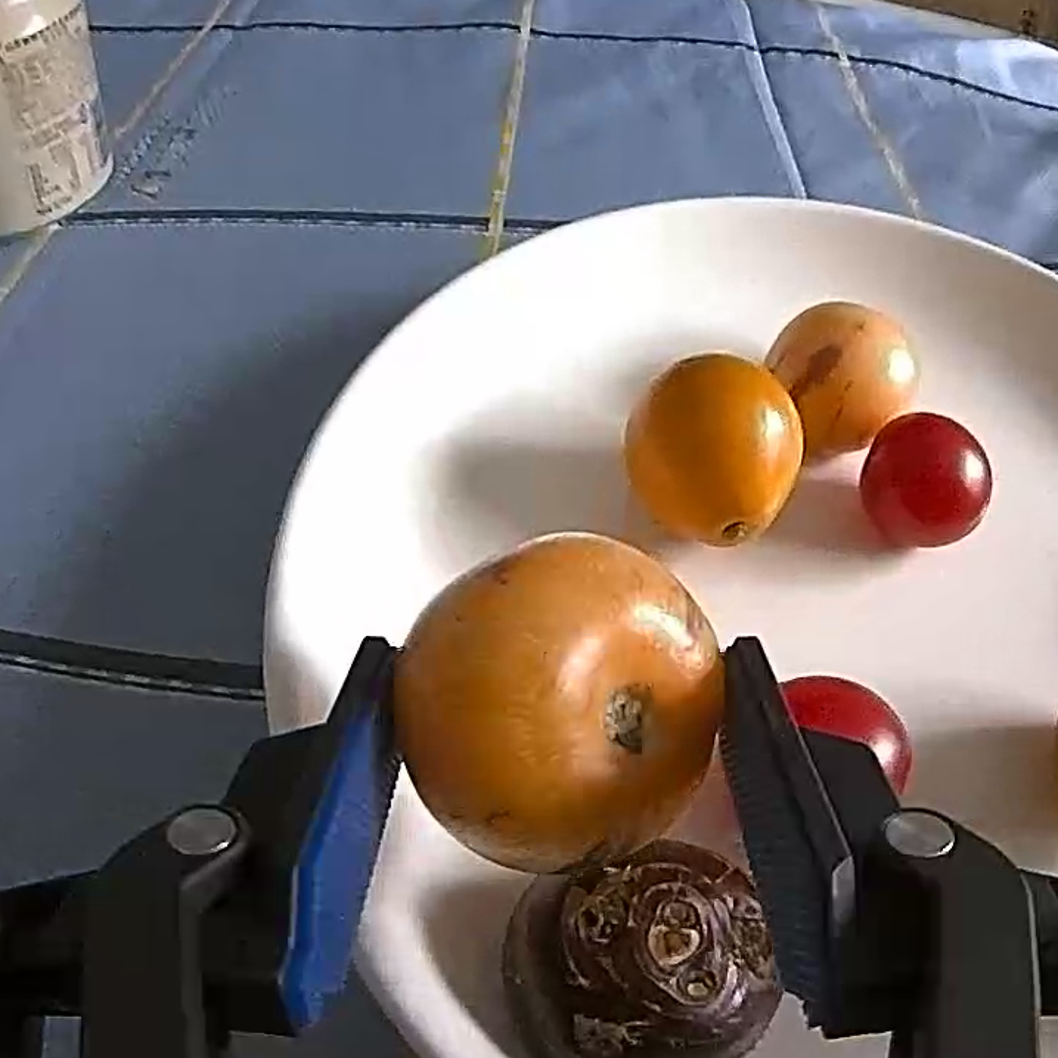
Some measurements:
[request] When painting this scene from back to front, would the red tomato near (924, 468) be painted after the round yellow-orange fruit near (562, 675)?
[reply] no
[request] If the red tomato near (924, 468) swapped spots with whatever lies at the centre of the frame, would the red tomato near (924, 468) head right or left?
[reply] left
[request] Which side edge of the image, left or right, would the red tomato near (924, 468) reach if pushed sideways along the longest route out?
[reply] left
